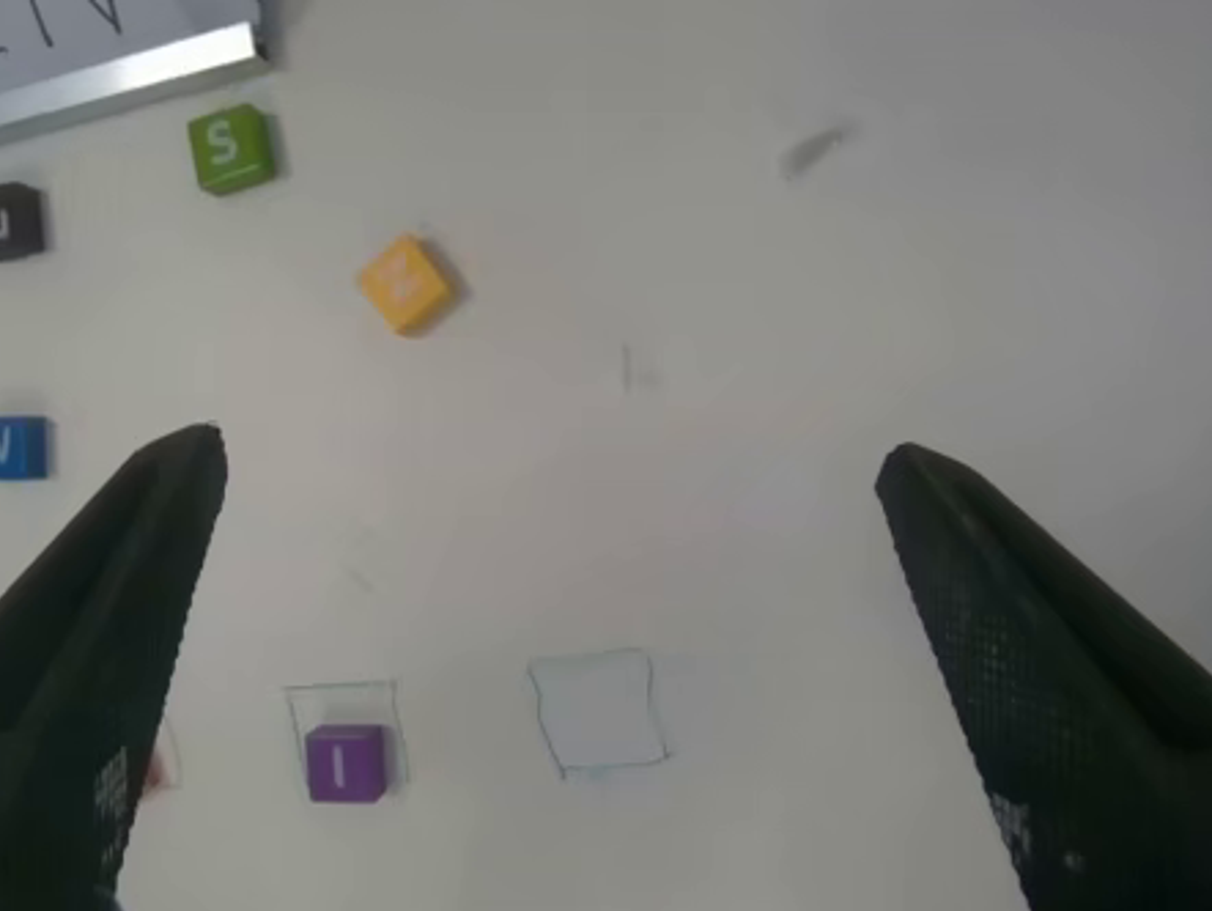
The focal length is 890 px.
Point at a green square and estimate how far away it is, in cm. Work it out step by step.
Position in the image: (228, 135)
Endpoints: (223, 112), (240, 187)
Apparent size = sqrt((240 - 223)**2 + (187 - 112)**2) = 77 px
Physical size ~ 3.2 cm
Distance = focal length * physical size / apparent size = 890 * 3.2 / 77 = 37.0 cm
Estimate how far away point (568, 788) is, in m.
0.367
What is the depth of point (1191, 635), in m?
0.311
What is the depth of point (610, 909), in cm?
36.5
